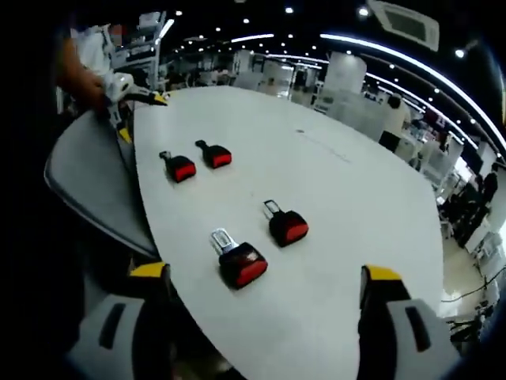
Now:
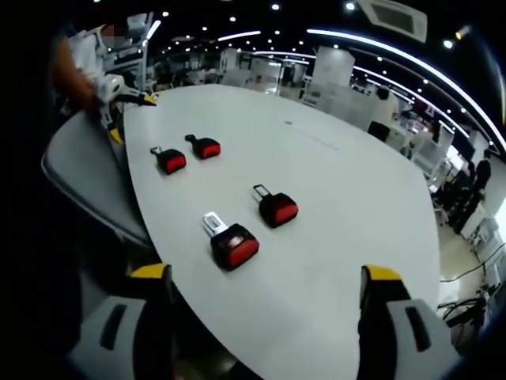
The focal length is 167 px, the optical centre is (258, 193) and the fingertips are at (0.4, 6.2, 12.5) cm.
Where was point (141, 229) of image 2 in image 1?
[148, 240]
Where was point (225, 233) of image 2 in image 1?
[234, 251]
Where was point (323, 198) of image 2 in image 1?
[334, 214]
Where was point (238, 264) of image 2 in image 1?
[246, 282]
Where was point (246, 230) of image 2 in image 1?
[255, 250]
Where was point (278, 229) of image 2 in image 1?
[288, 248]
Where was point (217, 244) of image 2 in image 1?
[225, 262]
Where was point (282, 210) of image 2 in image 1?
[293, 229]
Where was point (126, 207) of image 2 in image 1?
[131, 214]
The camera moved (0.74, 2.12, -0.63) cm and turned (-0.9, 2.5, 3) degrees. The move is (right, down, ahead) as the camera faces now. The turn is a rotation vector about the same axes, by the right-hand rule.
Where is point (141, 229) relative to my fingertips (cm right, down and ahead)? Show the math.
Same point in image 1: (148, 240)
Lens distortion: too large to triangulate
Estimated depth ~ 21.0 cm
Right of the camera ~ -18.1 cm
Down from the camera ~ 5.7 cm
Offset = (right, down, depth) - fingertips = (-18.1, 5.7, 21.0) - (0.4, 6.2, 12.5) = (-18.5, -0.5, 8.5) cm
Would closing now pinch that exact spot? no
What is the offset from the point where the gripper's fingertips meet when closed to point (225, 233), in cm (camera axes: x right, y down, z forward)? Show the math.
Same point in image 1: (234, 251)
Lens distortion: too large to triangulate
Estimated depth ~ 20.6 cm
Right of the camera = (x - centre x) * depth / focal length = (225 - 258) * 20.6 / 167 = -4.1 cm
Down from the camera = (y - centre y) * depth / focal length = (233 - 193) * 20.6 / 167 = 4.9 cm
Offset = (right, down, depth) - fingertips = (-4.1, 4.9, 20.6) - (0.4, 6.2, 12.5) = (-4.5, -1.3, 8.1) cm
Would closing now pinch that exact spot? no
